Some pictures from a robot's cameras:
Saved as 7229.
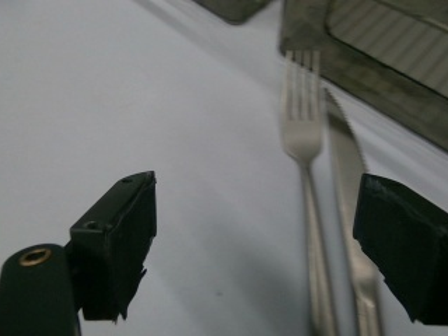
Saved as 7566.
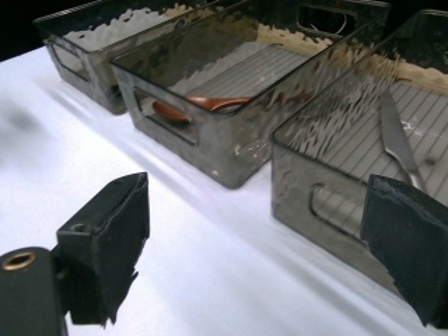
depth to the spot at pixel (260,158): 260 mm.
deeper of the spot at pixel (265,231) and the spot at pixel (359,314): The spot at pixel (265,231).
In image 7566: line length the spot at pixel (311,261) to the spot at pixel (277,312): 42 mm.
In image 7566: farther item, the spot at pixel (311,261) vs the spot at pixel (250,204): The spot at pixel (250,204).
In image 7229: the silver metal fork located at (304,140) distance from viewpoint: 175 mm.
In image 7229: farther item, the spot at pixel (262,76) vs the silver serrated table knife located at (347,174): The spot at pixel (262,76).
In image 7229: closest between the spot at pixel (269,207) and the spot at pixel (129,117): The spot at pixel (269,207).
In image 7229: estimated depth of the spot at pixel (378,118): 181 mm.
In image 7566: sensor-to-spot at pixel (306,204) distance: 192 mm.
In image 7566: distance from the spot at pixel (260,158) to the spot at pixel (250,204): 43 mm.
